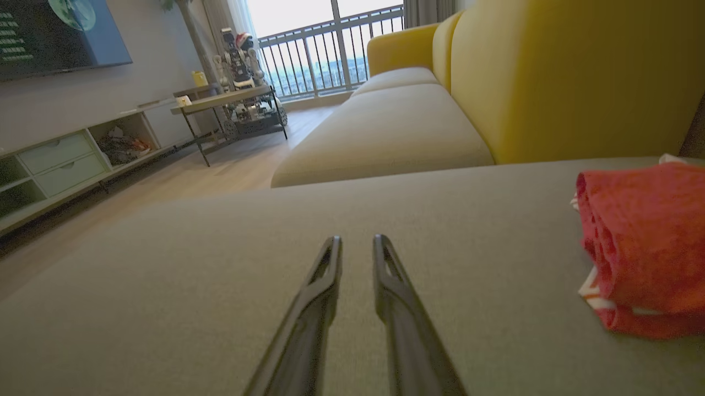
(1) closest to cam between the yellow backrest near [551, 71] and the spot at pixel [147, 128]?
Solution: the yellow backrest near [551, 71]
(2) Tell me which of the garment near [644, 242] and the spot at pixel [164, 88] sits nearer to the lens.
Solution: the garment near [644, 242]
(3) distance camera the spot at pixel [320, 161]
(Unit: metres)
Solution: 0.71m
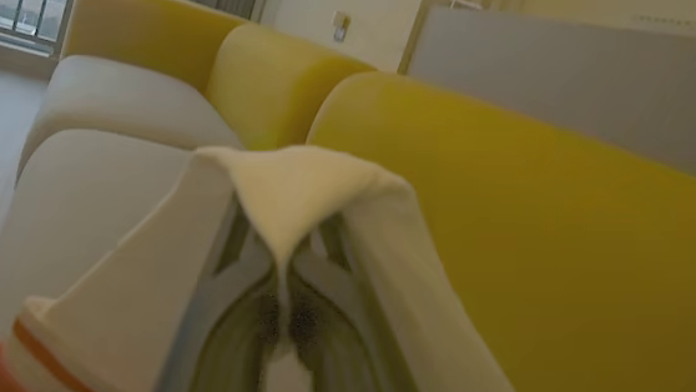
(4) closest to cam between the spot at pixel [473, 279] and the yellow backrest near [662, 301]?
Solution: the yellow backrest near [662, 301]
(5) Tell me which of the spot at pixel [312, 26] and the spot at pixel [386, 88] sits nearer to the lens.
Solution: the spot at pixel [386, 88]
(6) distance camera the spot at pixel [327, 107]
(Unit: metres)
Solution: 1.43m
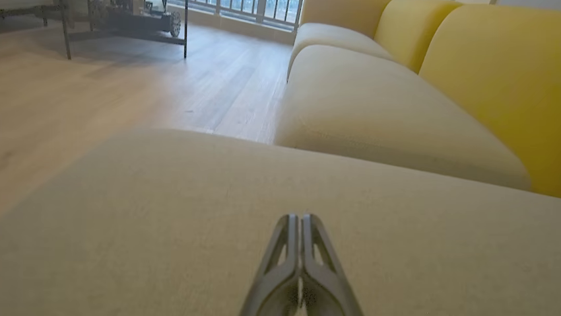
(7) closest to cam between the bare cushion near [469, 315] and the spot at pixel [64, 313]?
Solution: the spot at pixel [64, 313]
(8) Tell me which of the spot at pixel [380, 274] and the spot at pixel [250, 61] sits nearer to the lens.
Solution: the spot at pixel [380, 274]
(9) distance camera the spot at pixel [105, 61]
(Unit: metres)
Solution: 1.88m
